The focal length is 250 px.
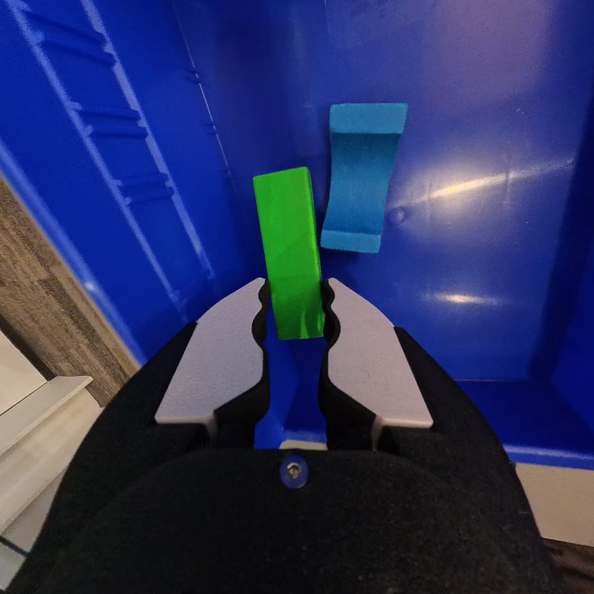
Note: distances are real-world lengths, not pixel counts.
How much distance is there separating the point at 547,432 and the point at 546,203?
0.132m

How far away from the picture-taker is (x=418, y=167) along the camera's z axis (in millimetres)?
130

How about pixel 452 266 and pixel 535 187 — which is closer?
pixel 535 187

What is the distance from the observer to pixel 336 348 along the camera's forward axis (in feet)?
0.275

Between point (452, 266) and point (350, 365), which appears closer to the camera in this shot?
point (350, 365)

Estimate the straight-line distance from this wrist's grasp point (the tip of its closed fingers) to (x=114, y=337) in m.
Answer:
1.793

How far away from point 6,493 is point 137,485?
259.2 centimetres

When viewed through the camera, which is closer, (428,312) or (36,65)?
(36,65)

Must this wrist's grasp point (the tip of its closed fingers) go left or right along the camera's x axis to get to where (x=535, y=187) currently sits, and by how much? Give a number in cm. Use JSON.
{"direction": "right", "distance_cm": 11.8}

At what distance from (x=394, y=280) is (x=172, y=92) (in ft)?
0.511

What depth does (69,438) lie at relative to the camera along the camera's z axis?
184.5 centimetres

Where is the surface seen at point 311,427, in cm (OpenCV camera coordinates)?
(1.1, 9.9, 18.9)

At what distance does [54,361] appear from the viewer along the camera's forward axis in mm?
1868

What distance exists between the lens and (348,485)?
0.048 meters

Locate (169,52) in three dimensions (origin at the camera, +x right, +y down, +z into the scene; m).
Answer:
(-0.060, -0.115, 0.117)

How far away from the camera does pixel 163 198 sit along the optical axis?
11.1 cm

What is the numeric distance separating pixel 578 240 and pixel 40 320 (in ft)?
7.781

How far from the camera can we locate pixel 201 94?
0.444ft

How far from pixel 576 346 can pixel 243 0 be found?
0.822 ft

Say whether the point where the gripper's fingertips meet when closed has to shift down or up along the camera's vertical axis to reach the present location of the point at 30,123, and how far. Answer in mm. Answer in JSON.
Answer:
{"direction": "up", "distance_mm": 42}

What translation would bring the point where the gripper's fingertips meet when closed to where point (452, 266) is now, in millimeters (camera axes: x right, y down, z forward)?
(94, -10, 6)

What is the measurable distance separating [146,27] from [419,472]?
18.4 centimetres

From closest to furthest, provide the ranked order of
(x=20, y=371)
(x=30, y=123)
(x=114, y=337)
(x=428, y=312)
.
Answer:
(x=30, y=123), (x=428, y=312), (x=114, y=337), (x=20, y=371)

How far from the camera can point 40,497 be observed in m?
1.792

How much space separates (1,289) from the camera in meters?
1.564

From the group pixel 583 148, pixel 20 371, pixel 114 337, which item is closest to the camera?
pixel 583 148

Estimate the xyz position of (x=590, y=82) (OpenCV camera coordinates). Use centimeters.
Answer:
(11.9, -8.7, 10.1)
